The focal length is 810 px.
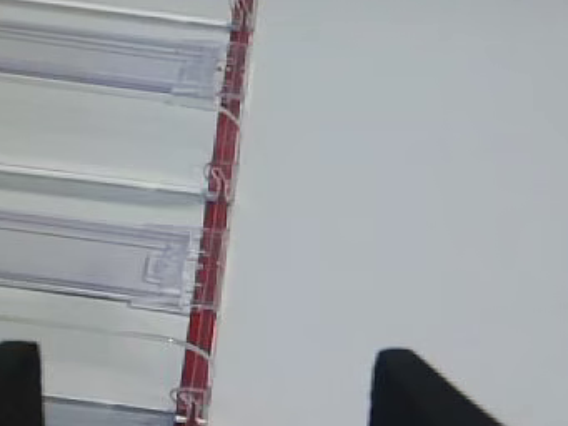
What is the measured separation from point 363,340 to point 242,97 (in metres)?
0.141

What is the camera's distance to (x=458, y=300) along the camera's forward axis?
0.346 metres

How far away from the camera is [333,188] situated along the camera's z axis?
0.374 metres

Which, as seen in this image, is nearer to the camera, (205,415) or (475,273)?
(205,415)

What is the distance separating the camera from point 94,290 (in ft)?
1.059

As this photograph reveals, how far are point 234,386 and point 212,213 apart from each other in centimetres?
8.3

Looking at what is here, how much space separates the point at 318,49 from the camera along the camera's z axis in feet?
1.413

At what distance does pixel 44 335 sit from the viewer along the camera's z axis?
1.010ft

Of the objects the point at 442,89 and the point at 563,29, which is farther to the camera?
the point at 563,29

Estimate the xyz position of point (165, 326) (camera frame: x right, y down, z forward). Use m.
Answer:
(-0.047, 0.045, 0.317)

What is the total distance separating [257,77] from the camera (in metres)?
0.412

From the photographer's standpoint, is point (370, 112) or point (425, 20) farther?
point (425, 20)

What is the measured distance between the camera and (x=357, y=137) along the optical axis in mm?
395

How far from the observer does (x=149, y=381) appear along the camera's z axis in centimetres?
30.2

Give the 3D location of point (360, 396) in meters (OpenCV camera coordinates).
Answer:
(0.029, 0.070, 0.312)

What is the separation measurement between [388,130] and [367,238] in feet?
0.223

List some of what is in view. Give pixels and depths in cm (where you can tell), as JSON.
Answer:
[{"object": "desk", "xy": [480, 178], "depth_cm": 38.9}, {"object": "clear bins", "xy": [82, 95]}]

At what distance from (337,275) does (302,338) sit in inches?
1.37
